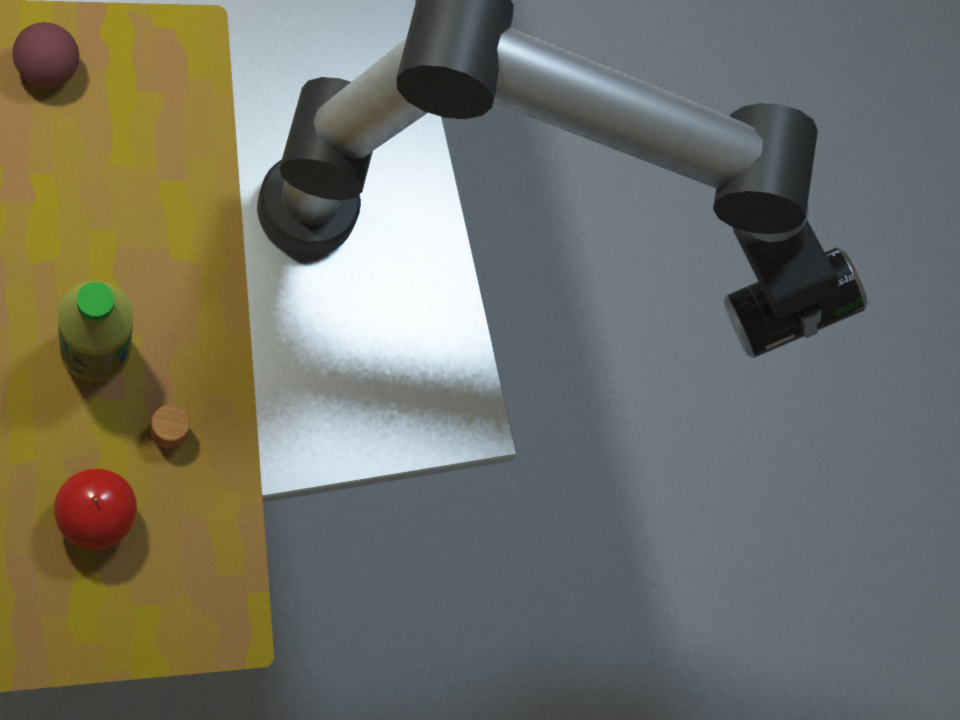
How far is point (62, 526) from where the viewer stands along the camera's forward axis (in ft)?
4.09

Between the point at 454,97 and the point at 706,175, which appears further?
the point at 706,175

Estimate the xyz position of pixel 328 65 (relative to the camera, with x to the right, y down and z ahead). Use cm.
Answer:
(-15.4, -29.9, 148.4)

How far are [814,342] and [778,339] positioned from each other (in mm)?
1125

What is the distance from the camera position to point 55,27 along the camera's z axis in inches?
53.71

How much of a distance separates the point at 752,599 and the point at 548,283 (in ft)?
1.97

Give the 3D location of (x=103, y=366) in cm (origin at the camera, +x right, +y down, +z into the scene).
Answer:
(-33.2, 0.6, 129.0)

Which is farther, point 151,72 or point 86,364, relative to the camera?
point 151,72

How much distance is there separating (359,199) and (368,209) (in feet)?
0.12

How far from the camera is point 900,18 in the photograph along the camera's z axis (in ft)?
8.90

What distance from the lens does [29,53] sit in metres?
1.35

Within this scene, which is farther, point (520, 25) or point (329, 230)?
point (520, 25)

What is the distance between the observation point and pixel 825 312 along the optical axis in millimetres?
1372

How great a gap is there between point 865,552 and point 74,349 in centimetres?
152.8

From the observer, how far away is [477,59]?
106.0 cm

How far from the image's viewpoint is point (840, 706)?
2295 mm

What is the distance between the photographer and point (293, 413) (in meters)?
1.37
